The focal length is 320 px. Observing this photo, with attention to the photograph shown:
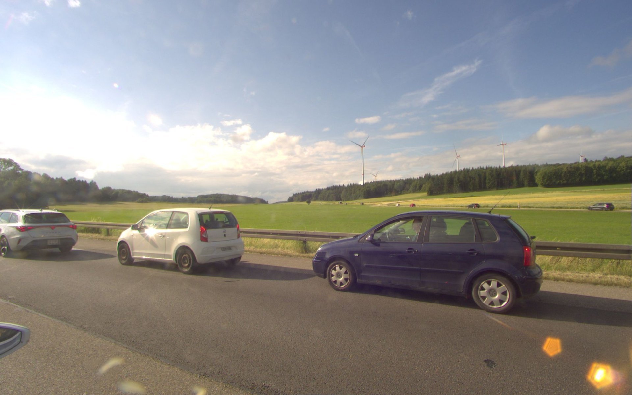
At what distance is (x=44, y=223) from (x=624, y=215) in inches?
2959

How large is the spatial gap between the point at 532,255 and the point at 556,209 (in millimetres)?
92700

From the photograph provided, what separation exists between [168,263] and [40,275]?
8.54 feet

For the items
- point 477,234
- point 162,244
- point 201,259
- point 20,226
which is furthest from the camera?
point 20,226

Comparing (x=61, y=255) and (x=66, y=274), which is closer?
(x=66, y=274)

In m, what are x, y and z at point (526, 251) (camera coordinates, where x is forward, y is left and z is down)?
(4.39, -2.85, 0.63)

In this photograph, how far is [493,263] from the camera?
4.61 metres

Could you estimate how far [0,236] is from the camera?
10.1 meters

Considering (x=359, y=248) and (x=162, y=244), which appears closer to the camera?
(x=359, y=248)

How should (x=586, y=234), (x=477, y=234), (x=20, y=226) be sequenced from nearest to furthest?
1. (x=477, y=234)
2. (x=20, y=226)
3. (x=586, y=234)

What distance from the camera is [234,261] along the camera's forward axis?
8484 millimetres

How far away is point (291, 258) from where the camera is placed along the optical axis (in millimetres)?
9611

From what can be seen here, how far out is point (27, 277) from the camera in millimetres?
6894

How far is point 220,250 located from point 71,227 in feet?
21.2

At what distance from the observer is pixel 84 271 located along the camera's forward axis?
7.54m

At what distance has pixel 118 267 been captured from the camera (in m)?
8.04

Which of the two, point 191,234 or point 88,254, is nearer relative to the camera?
point 191,234

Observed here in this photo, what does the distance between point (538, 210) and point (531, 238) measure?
85.3 meters

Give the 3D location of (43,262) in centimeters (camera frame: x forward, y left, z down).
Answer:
(875, 739, 153)

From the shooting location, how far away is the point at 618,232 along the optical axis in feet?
101

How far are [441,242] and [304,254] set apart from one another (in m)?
5.09

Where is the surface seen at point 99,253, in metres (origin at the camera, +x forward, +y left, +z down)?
(10.43, 6.98, 1.56)

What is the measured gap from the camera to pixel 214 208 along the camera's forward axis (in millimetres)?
8377
